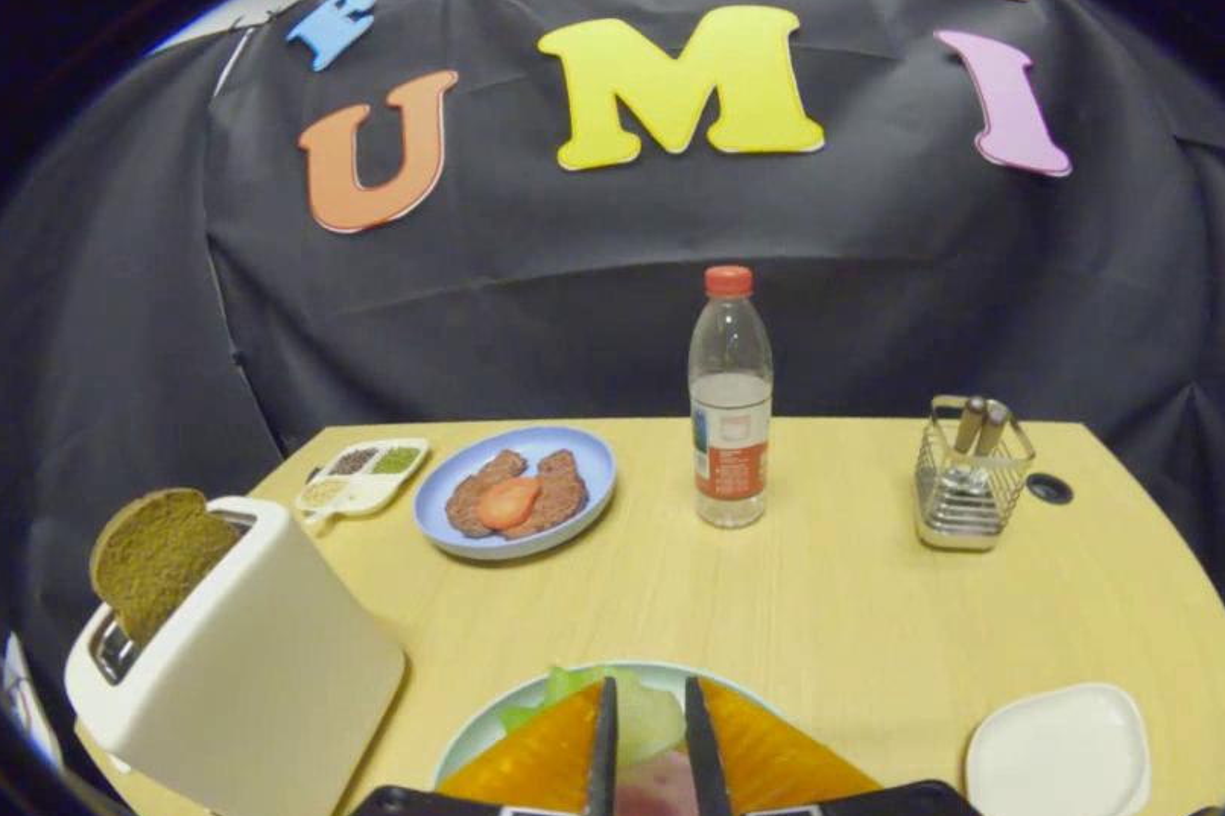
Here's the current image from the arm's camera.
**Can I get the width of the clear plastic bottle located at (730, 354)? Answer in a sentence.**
The real-world width of the clear plastic bottle located at (730, 354) is close to 0.060 metres.

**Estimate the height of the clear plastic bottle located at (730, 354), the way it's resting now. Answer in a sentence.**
The clear plastic bottle located at (730, 354) stands 0.217 metres high.

